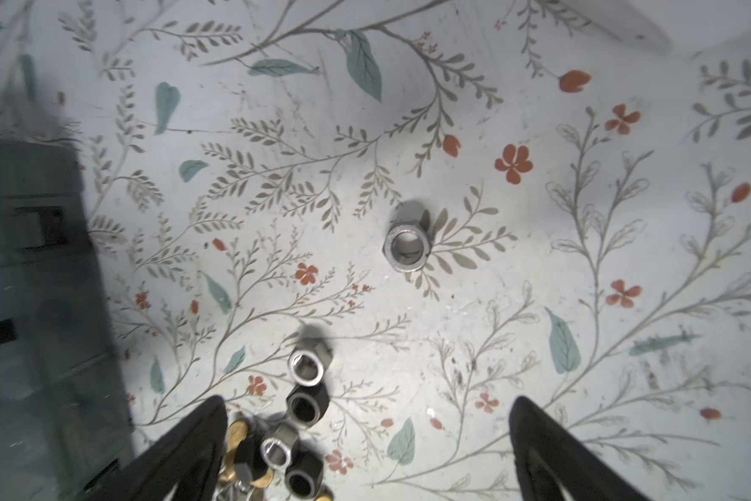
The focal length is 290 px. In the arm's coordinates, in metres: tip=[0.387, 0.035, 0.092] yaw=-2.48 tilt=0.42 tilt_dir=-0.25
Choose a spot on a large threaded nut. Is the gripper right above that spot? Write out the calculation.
Large threaded nut: pixel (308, 400)
Spot straight below the gripper: (400, 321)
Gap right in the image ≈ -0.055 m
Gap up in the image ≈ -0.050 m
Image right, in the arm's axes = (cos(yaw), sin(yaw)) = (cos(-2.48), sin(-2.48)) = (-0.789, -0.614)
Image up, in the arm's axes = (-sin(yaw), cos(yaw)) = (0.614, -0.789)
Move = gap right × image right + gap up × image up = -0.055 × (-0.789, -0.614) + (-0.050) × (0.614, -0.789) = (0.013, 0.073) m
Goal = tip + move = (0.387, 0.035) + (0.013, 0.073) = (0.400, 0.108) m
Length of the move = √(0.013² + 0.073²) = 0.074 m
Lined up (within 0.02 m)? 0.074 ≥ 0.02, so no
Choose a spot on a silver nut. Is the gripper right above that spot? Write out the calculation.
Silver nut: pixel (407, 247)
Spot straight below the gripper: (400, 321)
Gap right in the image ≈ 0.003 m
Gap up in the image ≈ 0.042 m
Image right, in the arm's axes = (cos(yaw), sin(yaw)) = (cos(-2.48), sin(-2.48)) = (-0.789, -0.614)
Image up, in the arm's axes = (-sin(yaw), cos(yaw)) = (0.614, -0.789)
Move = gap right × image right + gap up × image up = 0.003 × (-0.789, -0.614) + 0.042 × (0.614, -0.789) = (0.023, -0.035) m
Goal = tip + move = (0.387, 0.035) + (0.023, -0.035) = (0.410, 0.000) m
Length of the move = √(0.023² + (-0.035)²) = 0.042 m
Lined up (within 0.02 m)? 0.042 ≥ 0.02, so no
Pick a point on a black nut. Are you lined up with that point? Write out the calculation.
Black nut: pixel (248, 462)
Spot straight below the gripper: (400, 321)
Gap right in the image ≈ -0.097 m
Gap up in the image ≈ -0.095 m
Image right, in the arm's axes = (cos(yaw), sin(yaw)) = (cos(-2.48), sin(-2.48)) = (-0.789, -0.614)
Image up, in the arm's axes = (-sin(yaw), cos(yaw)) = (0.614, -0.789)
Move = gap right × image right + gap up × image up = -0.097 × (-0.789, -0.614) + (-0.095) × (0.614, -0.789) = (0.018, 0.135) m
Goal = tip + move = (0.387, 0.035) + (0.018, 0.135) = (0.405, 0.170) m
Length of the move = √(0.018² + 0.135²) = 0.136 m
Lined up (within 0.02 m)? 0.136 ≥ 0.02, so no
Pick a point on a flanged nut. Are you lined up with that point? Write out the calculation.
Flanged nut: pixel (279, 445)
Spot straight below the gripper: (400, 321)
Gap right in the image ≈ -0.079 m
Gap up in the image ≈ -0.085 m
Image right, in the arm's axes = (cos(yaw), sin(yaw)) = (cos(-2.48), sin(-2.48)) = (-0.789, -0.614)
Image up, in the arm's axes = (-sin(yaw), cos(yaw)) = (0.614, -0.789)
Move = gap right × image right + gap up × image up = -0.079 × (-0.789, -0.614) + (-0.085) × (0.614, -0.789) = (0.010, 0.116) m
Goal = tip + move = (0.387, 0.035) + (0.010, 0.116) = (0.397, 0.151) m
Length of the move = √(0.010² + 0.116²) = 0.116 m
Lined up (within 0.02 m)? 0.116 ≥ 0.02, so no
